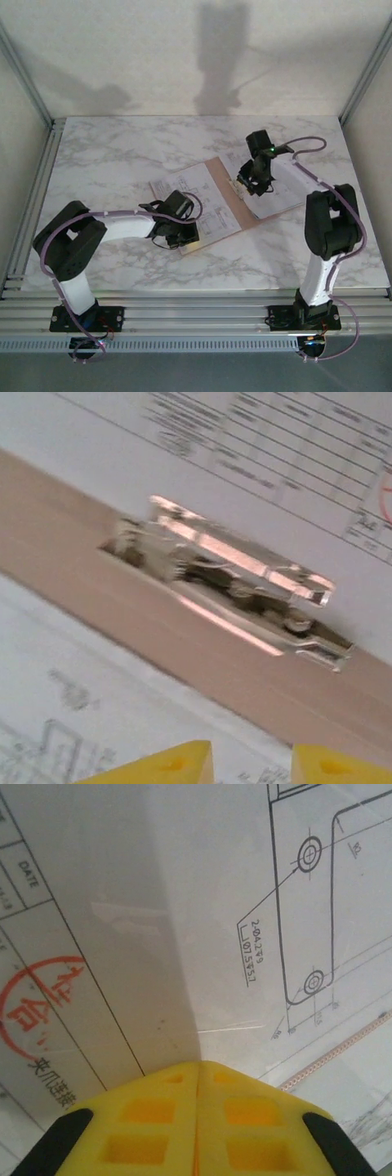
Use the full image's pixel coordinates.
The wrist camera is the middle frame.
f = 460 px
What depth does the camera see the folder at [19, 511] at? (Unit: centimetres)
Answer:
about 19.5 centimetres
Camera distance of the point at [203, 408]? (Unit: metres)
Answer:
about 0.144 metres
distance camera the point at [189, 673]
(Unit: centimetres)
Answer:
about 18.5 centimetres
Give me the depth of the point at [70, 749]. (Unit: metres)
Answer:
about 0.239 metres
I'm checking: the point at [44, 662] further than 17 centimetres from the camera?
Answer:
yep
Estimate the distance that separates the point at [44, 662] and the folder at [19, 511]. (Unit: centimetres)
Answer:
about 7.2 centimetres
